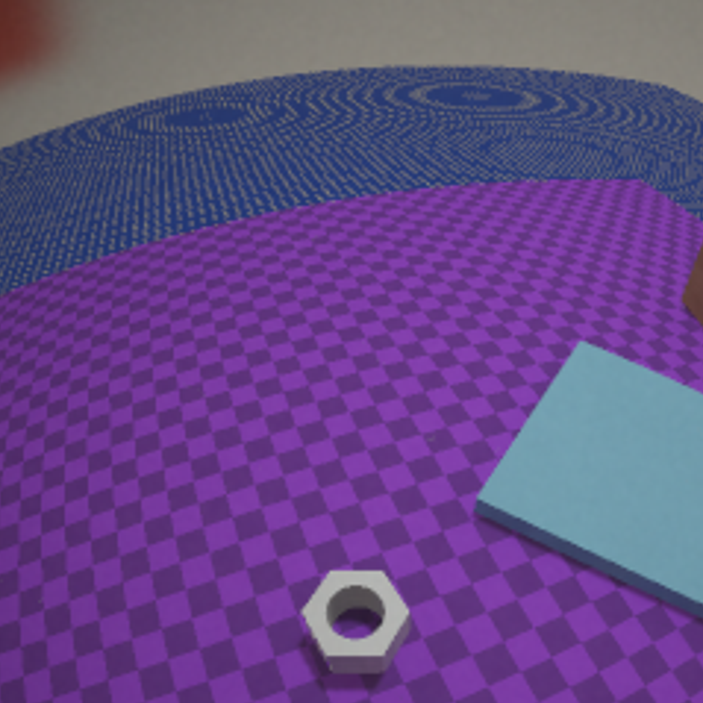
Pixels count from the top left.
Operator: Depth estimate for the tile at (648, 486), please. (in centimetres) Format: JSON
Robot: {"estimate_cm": 17.3}
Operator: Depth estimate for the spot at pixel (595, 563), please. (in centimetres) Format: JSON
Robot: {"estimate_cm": 15.7}
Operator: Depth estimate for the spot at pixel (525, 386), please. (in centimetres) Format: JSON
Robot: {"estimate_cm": 22.7}
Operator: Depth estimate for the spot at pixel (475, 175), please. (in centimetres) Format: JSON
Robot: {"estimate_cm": 227.8}
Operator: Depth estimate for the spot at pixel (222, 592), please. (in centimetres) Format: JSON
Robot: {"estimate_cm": 16.3}
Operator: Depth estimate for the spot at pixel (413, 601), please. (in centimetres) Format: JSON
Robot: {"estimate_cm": 15.5}
